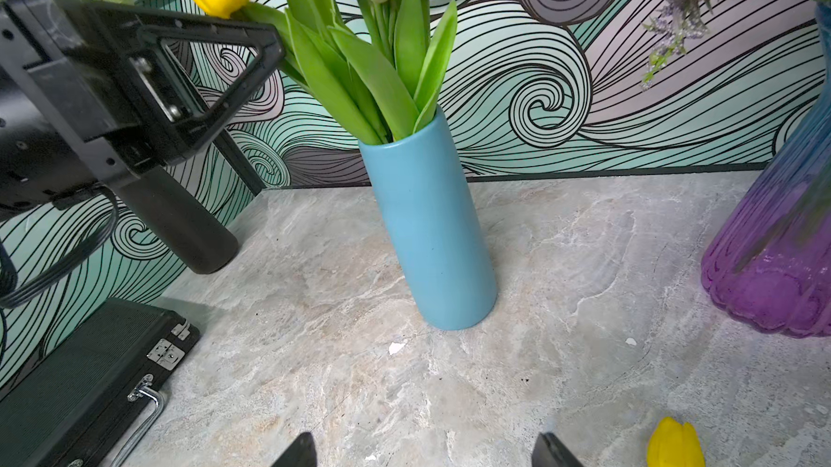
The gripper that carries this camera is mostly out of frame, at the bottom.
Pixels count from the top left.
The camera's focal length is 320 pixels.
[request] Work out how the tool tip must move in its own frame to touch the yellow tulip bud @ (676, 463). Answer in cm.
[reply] right: 18.1 centimetres, down: 12.7 centimetres, forward: 8.3 centimetres
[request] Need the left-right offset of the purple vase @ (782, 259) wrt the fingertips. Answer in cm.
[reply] right: 27.7 centimetres
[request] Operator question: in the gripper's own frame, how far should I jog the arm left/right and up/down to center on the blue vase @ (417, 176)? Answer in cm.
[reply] left: 0.5 centimetres, up: 4.0 centimetres
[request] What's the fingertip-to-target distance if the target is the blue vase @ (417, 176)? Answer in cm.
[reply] 19.4 centimetres
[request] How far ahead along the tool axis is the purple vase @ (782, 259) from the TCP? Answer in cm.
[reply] 15.9 centimetres
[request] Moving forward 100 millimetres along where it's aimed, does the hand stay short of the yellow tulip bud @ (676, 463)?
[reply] no
